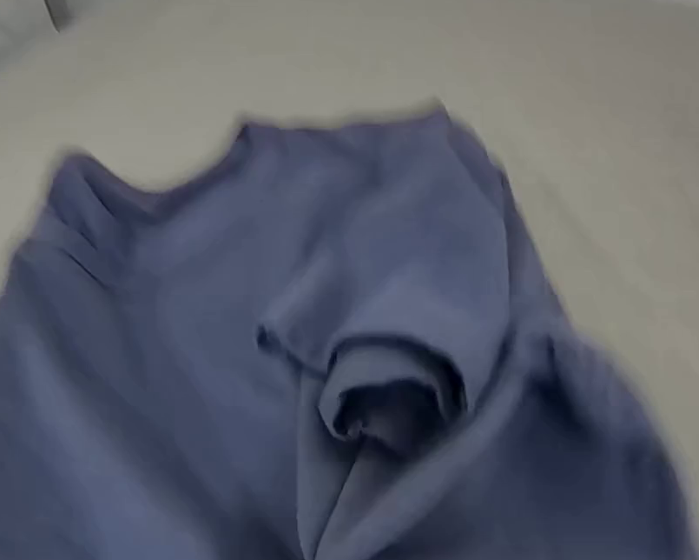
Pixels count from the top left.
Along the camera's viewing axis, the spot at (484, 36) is 52.0cm out.
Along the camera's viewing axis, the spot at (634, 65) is 46.7cm out.
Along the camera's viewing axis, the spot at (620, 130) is 35.1cm out.
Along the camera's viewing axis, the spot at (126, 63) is 57.8cm out.
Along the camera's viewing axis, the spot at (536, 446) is 15.9cm out.
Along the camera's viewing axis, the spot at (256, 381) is 19.1cm out.
